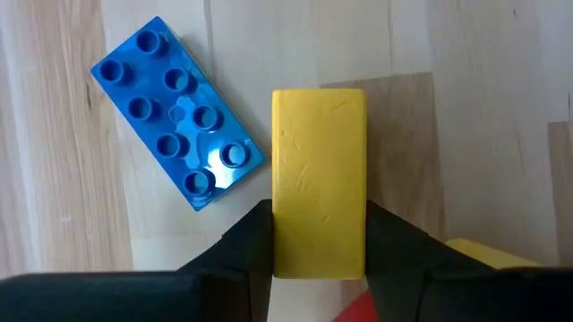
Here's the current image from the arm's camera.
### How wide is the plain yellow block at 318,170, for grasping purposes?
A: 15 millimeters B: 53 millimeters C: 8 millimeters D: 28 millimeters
D

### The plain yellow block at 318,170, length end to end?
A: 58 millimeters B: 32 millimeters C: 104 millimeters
A

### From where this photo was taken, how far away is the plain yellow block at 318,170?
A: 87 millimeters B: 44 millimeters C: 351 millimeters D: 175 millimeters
A

